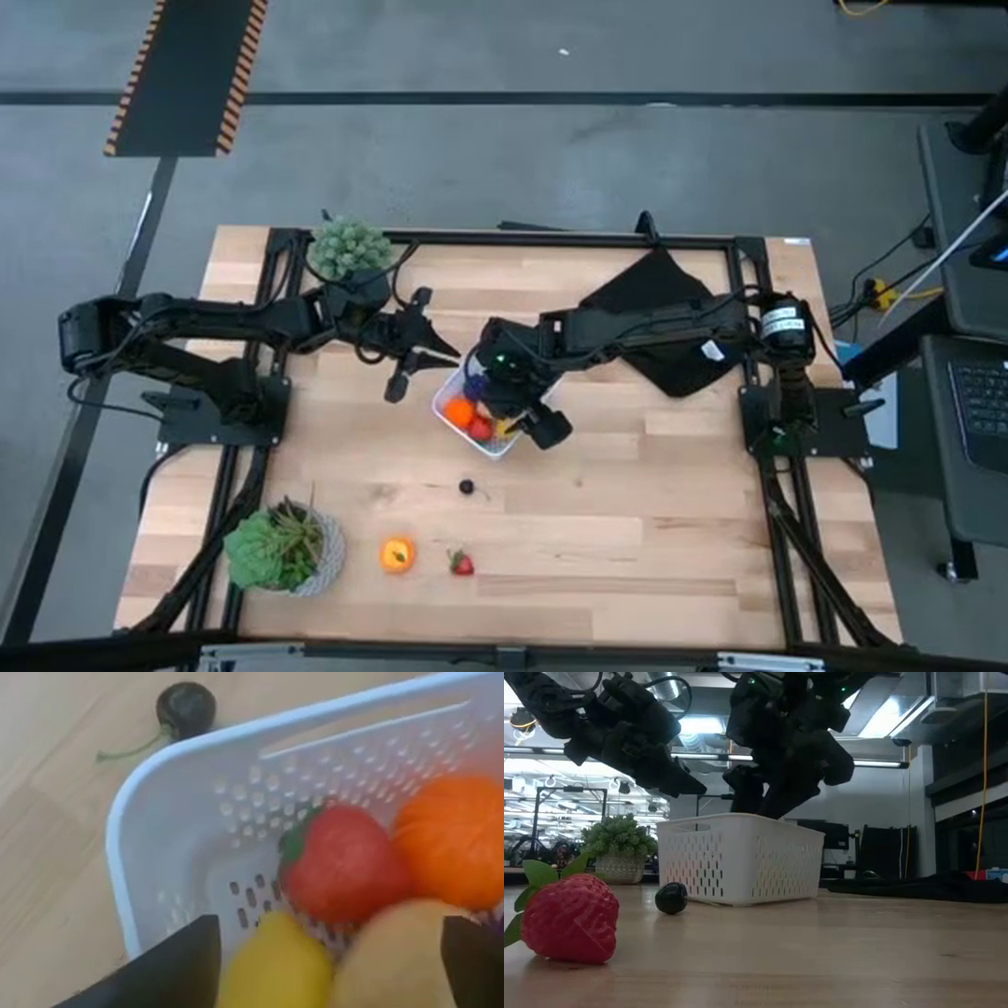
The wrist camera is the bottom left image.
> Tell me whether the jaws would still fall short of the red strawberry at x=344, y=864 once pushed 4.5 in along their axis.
No.
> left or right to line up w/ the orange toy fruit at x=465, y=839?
Going by the photo, right.
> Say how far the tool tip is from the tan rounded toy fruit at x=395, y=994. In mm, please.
I'd put it at 41 mm.
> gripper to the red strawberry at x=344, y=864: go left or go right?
Right for the red strawberry at x=344, y=864.
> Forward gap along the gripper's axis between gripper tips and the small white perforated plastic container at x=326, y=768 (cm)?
4.3 cm along the approach axis.
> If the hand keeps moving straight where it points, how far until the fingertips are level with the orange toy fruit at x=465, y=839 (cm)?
Approx. 5.7 cm.
